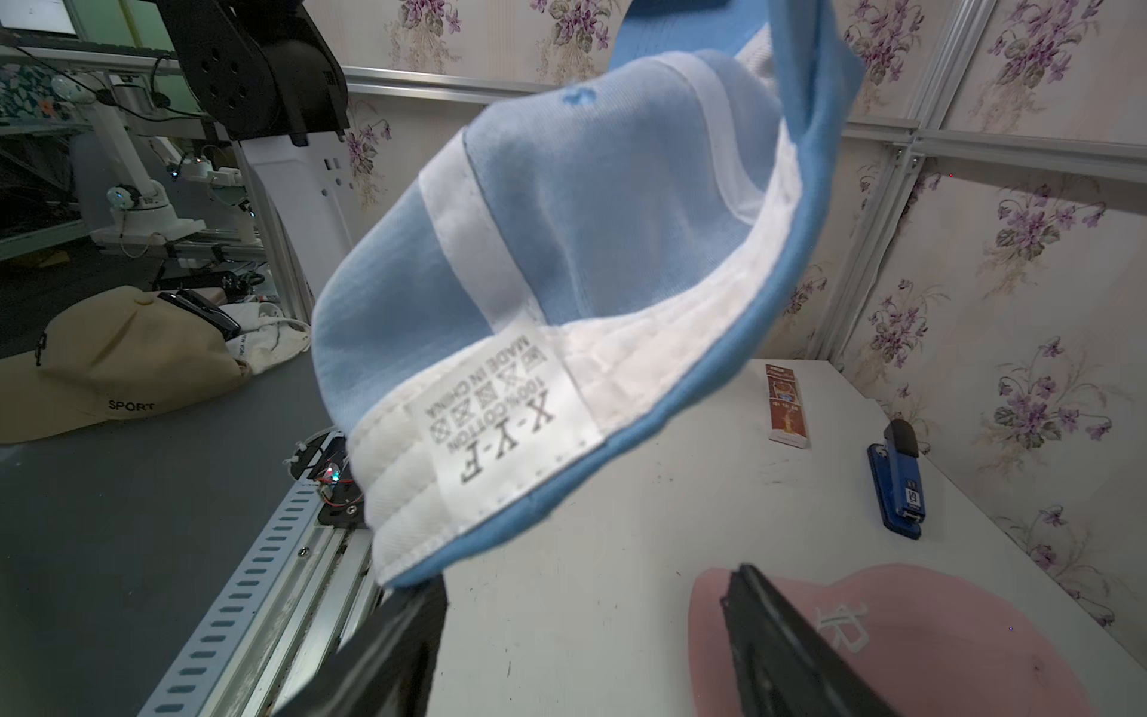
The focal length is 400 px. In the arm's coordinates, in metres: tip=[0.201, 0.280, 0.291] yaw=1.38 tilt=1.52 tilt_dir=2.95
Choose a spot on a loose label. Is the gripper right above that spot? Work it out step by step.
Loose label: at (503, 410)
Where the gripper would land: (580, 585)
Error right in the picture ≈ -0.021 m
Error up in the picture ≈ 0.011 m
Picture right, in the arm's axes = (cos(yaw), sin(yaw)) = (cos(1.38), sin(1.38)) = (0.190, 0.982)
Picture up, in the arm's axes = (-sin(yaw), cos(yaw)) = (-0.982, 0.190)
Move = error right × picture right + error up × picture up = -0.021 × (0.190, 0.982) + 0.011 × (-0.982, 0.190) = (-0.015, -0.019) m
Target = tip + move = (0.201, 0.280) + (-0.015, -0.019) = (0.186, 0.261) m
Length of the move = √((-0.015)² + (-0.019)²) = 0.024 m
Lined up (within 0.02 m)? 0.024 ≥ 0.02, so no
